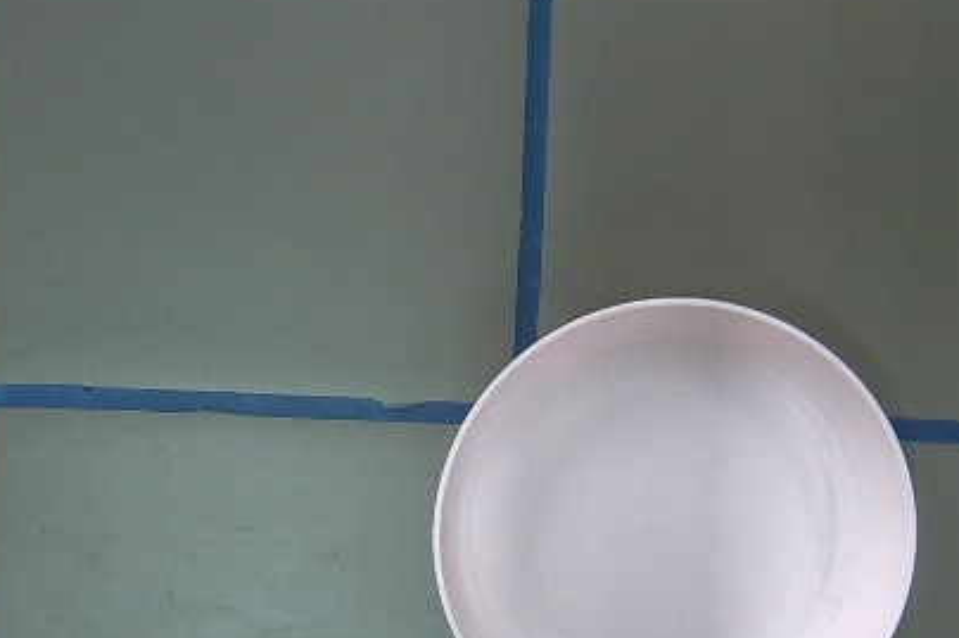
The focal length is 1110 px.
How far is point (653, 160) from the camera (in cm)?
46.0
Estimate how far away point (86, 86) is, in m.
0.461
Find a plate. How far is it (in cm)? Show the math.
Pixel: (675, 503)
Opposite edges: (433, 536), (915, 536)
Size in the image = 915 - 433 = 482 px
Actual size ≈ 19.4 cm
Depth = focal length · actual size / size in the image = 1110 · 19.4 / 482 = 44.7 cm
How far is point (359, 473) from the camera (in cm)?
47.6
